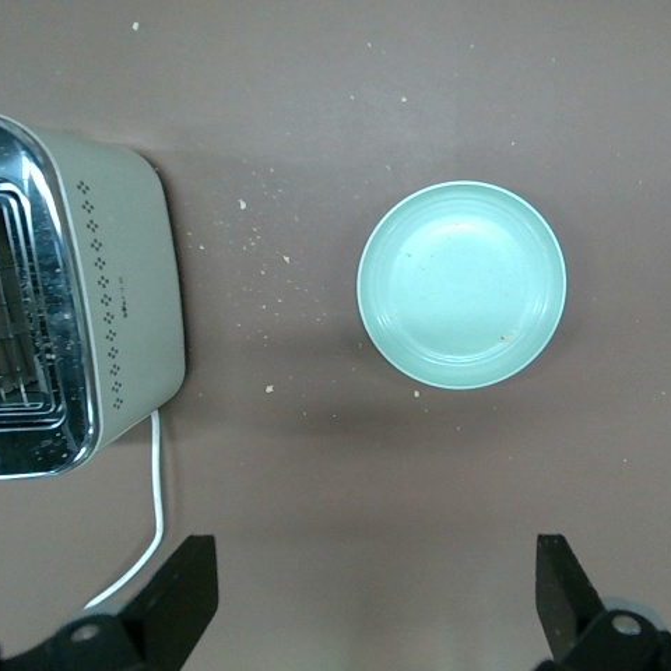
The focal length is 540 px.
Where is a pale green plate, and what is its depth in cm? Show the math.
Pixel: (460, 284)
Edge pixels: (357, 285), (566, 285)
Apparent span = 566 − 357 = 209 px
Real span ≈ 19.9 cm
Distance = focal length × real span ÷ apparent span = 540 × 19.9 ÷ 209 = 51.4 cm
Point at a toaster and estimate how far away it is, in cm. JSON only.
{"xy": [46, 292], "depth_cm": 35.1}
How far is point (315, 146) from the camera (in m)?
0.51
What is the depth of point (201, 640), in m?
0.62
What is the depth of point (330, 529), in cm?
59.2
